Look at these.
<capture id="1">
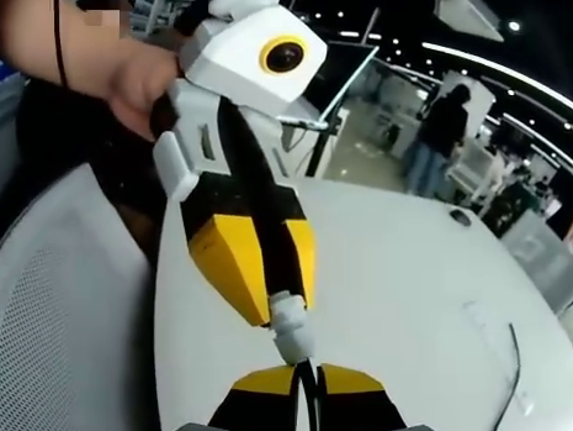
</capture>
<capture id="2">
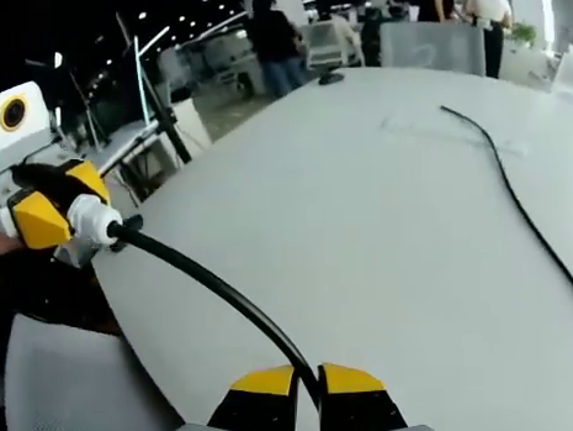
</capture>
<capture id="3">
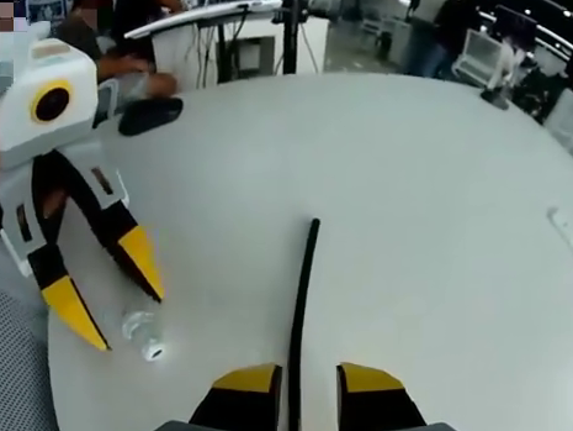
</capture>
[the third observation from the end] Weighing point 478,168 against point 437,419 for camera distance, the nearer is point 437,419.
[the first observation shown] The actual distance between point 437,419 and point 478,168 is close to 2887 millimeters.
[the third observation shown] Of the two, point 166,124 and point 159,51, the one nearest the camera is point 166,124.
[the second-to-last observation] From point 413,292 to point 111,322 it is 827 millimeters.
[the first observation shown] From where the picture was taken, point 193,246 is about 105 millimeters away.
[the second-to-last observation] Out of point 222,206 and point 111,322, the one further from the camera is point 111,322.
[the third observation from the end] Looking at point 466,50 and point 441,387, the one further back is point 466,50.
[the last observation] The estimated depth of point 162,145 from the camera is 288 millimeters.
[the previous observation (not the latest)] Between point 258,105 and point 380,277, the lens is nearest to point 380,277.
